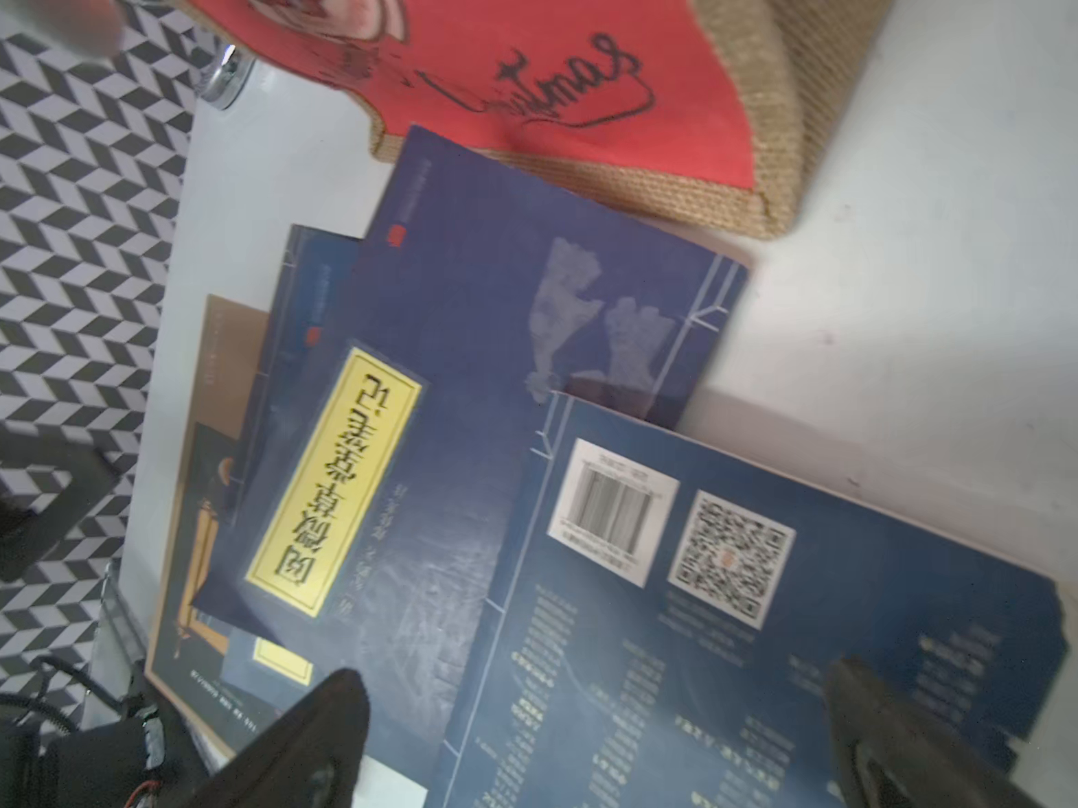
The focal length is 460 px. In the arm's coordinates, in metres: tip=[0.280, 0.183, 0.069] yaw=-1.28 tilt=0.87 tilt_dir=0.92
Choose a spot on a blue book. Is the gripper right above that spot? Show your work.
Blue book: pixel (511, 293)
Going straight down, the gripper lands at: (625, 652)
Offset right in the image ≈ -0.036 m
Offset up in the image ≈ 0.102 m
Image right, in the arm's axes = (cos(yaw), sin(yaw)) = (cos(-1.28), sin(-1.28)) = (0.287, -0.958)
Image up, in the arm's axes = (-sin(yaw), cos(yaw)) = (0.958, 0.287)
Move = offset right × image right + offset up × image up = -0.036 × (0.287, -0.958) + 0.102 × (0.958, 0.287) = (0.087, 0.064) m
New position = tip + move = (0.280, 0.183) + (0.087, 0.064) = (0.367, 0.247) m
Length of the move = √(0.087² + 0.064²) = 0.108 m
Lined up (within 0.02 m)? 0.108 ≥ 0.02, so no
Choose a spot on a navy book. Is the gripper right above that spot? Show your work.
Navy book: pixel (690, 579)
Going straight down, the gripper lands at: (625, 652)
Offset right in the image ≈ 0.018 m
Offset up in the image ≈ 0.018 m
Image right, in the arm's axes = (cos(yaw), sin(yaw)) = (cos(-1.28), sin(-1.28)) = (0.287, -0.958)
Image up, in the arm's axes = (-sin(yaw), cos(yaw)) = (0.958, 0.287)
Move = offset right × image right + offset up × image up = 0.018 × (0.287, -0.958) + 0.018 × (0.958, 0.287) = (0.022, -0.012) m
New position = tip + move = (0.280, 0.183) + (0.022, -0.012) = (0.302, 0.171) m
Length of the move = √(0.022² + (-0.012)²) = 0.025 m
Lined up (within 0.02 m)? 0.025 ≥ 0.02, so no
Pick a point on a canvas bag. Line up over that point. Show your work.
Canvas bag: pixel (671, 107)
Going straight down, the gripper lands at: (625, 652)
Offset right in the image ≈ 0.024 m
Offset up in the image ≈ 0.130 m
Image right, in the arm's axes = (cos(yaw), sin(yaw)) = (cos(-1.28), sin(-1.28)) = (0.287, -0.958)
Image up, in the arm's axes = (-sin(yaw), cos(yaw)) = (0.958, 0.287)
Move = offset right × image right + offset up × image up = 0.024 × (0.287, -0.958) + 0.130 × (0.958, 0.287) = (0.131, 0.014) m
New position = tip + move = (0.280, 0.183) + (0.131, 0.014) = (0.411, 0.197) m
Length of the move = √(0.131² + 0.014²) = 0.132 m
Lined up already (within 0.02 m)? 0.132 ≥ 0.02, so no
